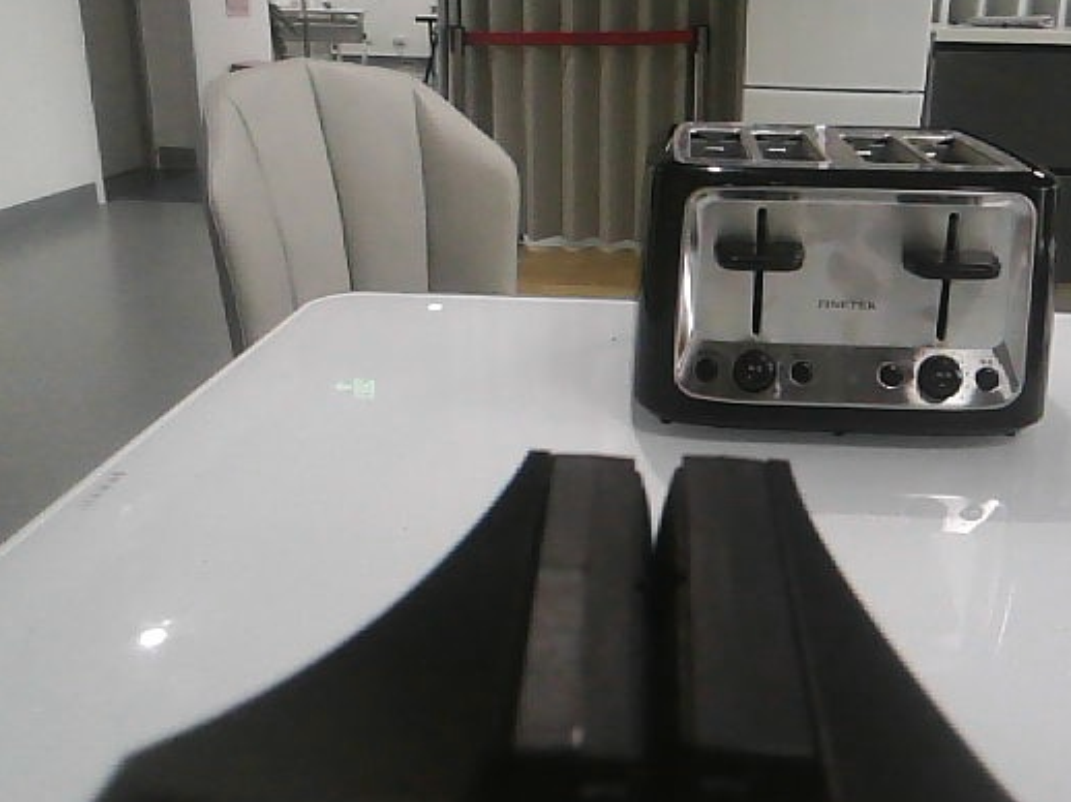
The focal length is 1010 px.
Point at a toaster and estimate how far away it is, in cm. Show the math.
Pixel: (844, 278)
Endpoints: (642, 270), (1051, 287)
Apparent size = √((1051 - 642)² + (287 - 270)²) = 409 px
Actual size ≈ 25.2 cm
Depth = focal length · actual size / apparent size = 1010 · 25.2 / 409 = 62.2 cm
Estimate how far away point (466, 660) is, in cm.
7.6
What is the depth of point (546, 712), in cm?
7.3
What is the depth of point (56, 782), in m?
0.359
